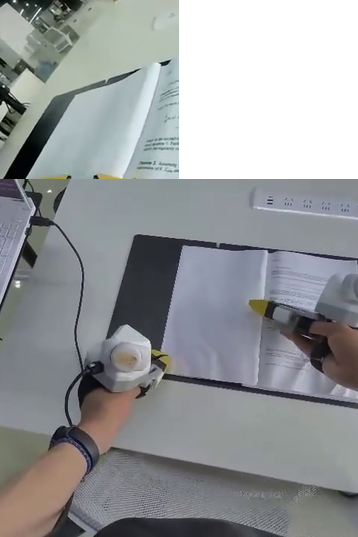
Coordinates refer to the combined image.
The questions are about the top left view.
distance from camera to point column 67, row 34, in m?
3.021 m

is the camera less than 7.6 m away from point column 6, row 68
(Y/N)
Y

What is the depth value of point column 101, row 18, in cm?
76.8 cm

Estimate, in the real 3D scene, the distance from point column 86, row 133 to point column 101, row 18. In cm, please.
68.8 cm

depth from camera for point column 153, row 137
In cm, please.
12.5 cm

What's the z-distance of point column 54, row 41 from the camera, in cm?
325.0 cm

